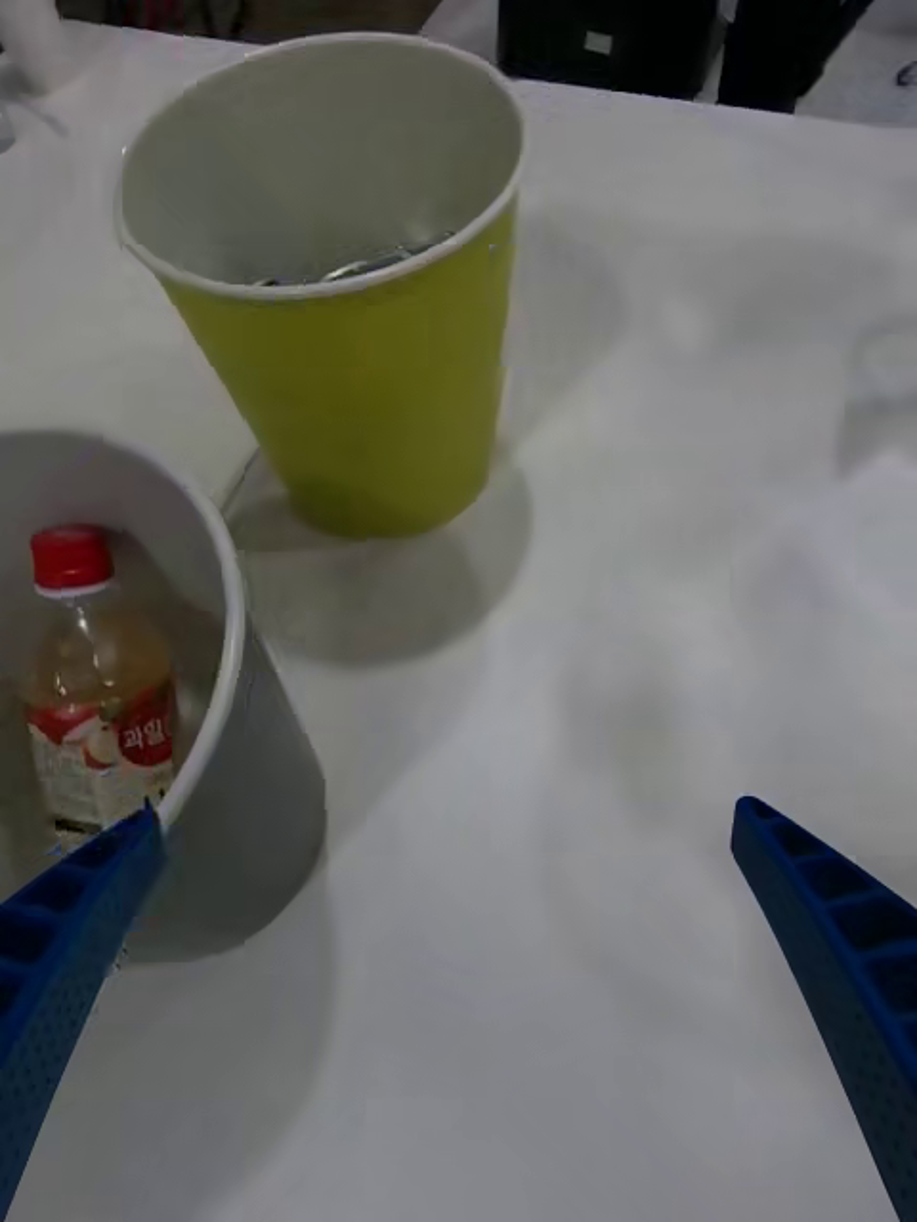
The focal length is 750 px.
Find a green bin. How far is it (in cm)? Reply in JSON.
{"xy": [356, 365], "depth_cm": 36.4}
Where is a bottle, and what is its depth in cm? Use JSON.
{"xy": [92, 688], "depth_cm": 33.8}
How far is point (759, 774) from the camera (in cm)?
43.0
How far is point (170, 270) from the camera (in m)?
0.330
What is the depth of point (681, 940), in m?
0.394
